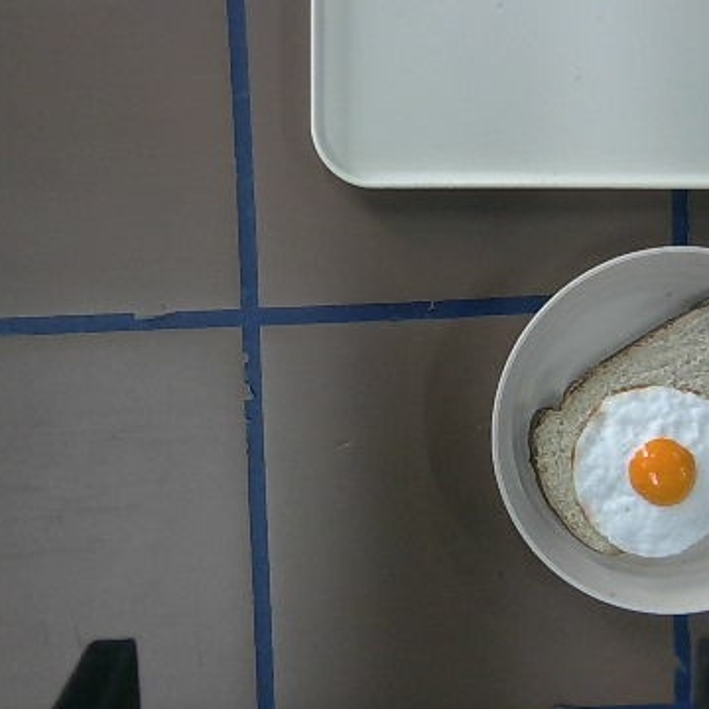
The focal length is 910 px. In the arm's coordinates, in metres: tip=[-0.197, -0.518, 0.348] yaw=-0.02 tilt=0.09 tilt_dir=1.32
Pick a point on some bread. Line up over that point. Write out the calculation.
Bread: at (698, 351)
Where the gripper would land: (354, 419)
Offset right in the picture ~ 0.185 m
Offset up in the picture ~ 0.035 m
Picture right, in the arm's axes = (cos(yaw), sin(yaw)) = (cos(-0.02), sin(-0.02)) = (1.000, -0.020)
Picture up, in the arm's axes = (-sin(yaw), cos(yaw)) = (0.020, 1.000)
Move = offset right * picture right + offset up * picture up = 0.185 * (1.000, -0.020) + 0.035 * (0.020, 1.000) = (0.186, 0.031) m
Target = tip + move = (-0.197, -0.518) + (0.186, 0.031) = (-0.011, -0.487) m
Length of the move = sqrt(0.186**2 + 0.031**2) = 0.189 m
Lined up before the move (within 0.02 m)? 0.189 >= 0.02, so no
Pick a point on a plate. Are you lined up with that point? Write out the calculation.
Plate: at (611, 306)
Where the gripper would land: (354, 419)
Offset right in the picture ~ 0.141 m
Offset up in the picture ~ 0.060 m
Picture right, in the arm's axes = (cos(yaw), sin(yaw)) = (cos(-0.02), sin(-0.02)) = (1.000, -0.020)
Picture up, in the arm's axes = (-sin(yaw), cos(yaw)) = (0.020, 1.000)
Move = offset right * picture right + offset up * picture up = 0.141 * (1.000, -0.020) + 0.060 * (0.020, 1.000) = (0.142, 0.057) m
Target = tip + move = (-0.197, -0.518) + (0.142, 0.057) = (-0.055, -0.461) m
Length of the move = sqrt(0.142**2 + 0.057**2) = 0.153 m
Lined up (within 0.02 m)? 0.153 >= 0.02, so no
